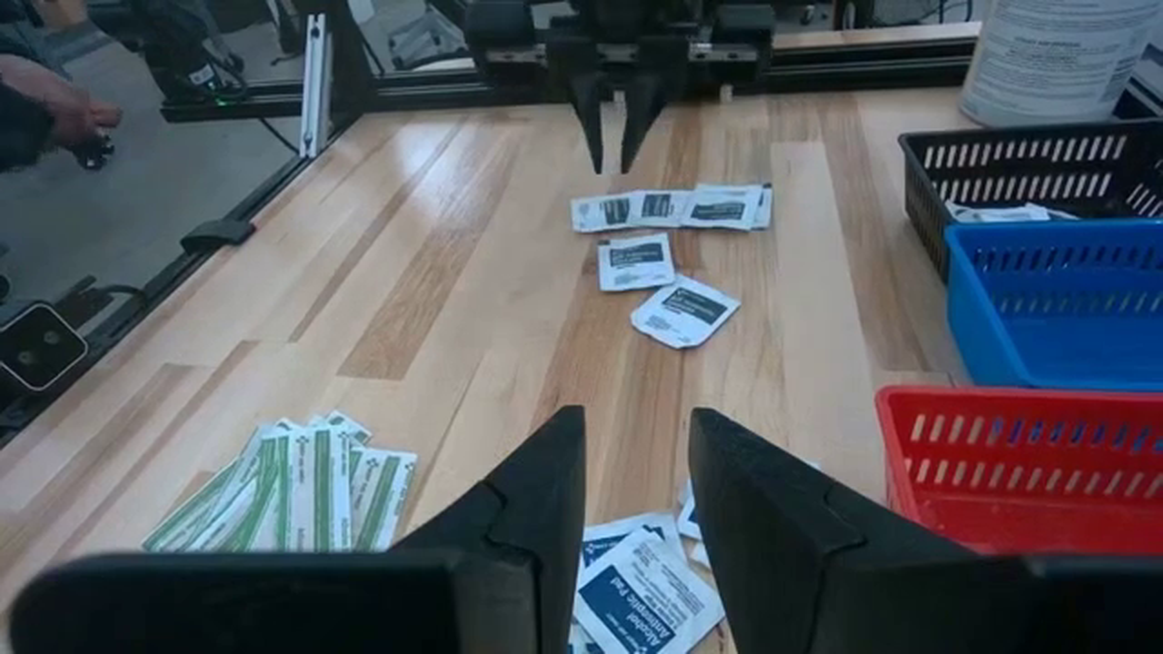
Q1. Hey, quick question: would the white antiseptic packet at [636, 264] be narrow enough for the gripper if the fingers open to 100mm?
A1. yes

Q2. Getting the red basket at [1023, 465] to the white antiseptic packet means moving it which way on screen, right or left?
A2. left

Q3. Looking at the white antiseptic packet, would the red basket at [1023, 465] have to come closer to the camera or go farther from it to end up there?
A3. farther

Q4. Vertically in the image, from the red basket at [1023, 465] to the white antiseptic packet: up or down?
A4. up

